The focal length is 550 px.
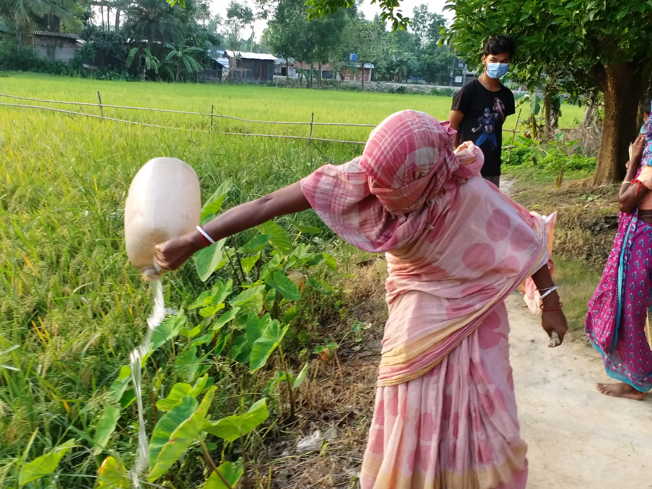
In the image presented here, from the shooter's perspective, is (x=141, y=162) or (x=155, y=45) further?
(x=155, y=45)

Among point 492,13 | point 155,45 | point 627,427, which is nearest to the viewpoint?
point 627,427

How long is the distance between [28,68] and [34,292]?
2973cm

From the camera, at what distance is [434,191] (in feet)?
4.49

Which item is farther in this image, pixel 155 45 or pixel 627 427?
pixel 155 45

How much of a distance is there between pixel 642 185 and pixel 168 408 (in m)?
2.00

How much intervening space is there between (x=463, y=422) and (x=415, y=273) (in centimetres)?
40

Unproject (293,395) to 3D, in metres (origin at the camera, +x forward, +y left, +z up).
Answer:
(2.31, 0.14, -0.63)

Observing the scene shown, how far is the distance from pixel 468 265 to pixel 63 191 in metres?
3.47

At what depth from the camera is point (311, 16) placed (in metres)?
4.79

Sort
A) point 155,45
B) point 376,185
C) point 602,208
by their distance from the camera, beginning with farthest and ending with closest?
point 155,45
point 602,208
point 376,185

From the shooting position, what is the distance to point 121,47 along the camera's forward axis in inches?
1201

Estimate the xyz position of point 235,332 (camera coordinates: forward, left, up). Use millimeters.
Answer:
(2758, 453, -443)

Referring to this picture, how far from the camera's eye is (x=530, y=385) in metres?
2.54

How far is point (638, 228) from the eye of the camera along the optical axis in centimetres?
232

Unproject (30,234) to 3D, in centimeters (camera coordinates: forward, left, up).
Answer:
(324, 176, 6)

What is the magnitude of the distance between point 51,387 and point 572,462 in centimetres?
193

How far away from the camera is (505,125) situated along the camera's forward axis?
1371cm

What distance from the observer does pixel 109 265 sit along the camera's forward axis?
302 cm

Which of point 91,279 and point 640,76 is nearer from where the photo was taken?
point 91,279

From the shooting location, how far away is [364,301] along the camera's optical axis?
10.9 feet

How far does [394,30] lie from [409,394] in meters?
4.22

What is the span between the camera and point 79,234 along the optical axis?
335 centimetres
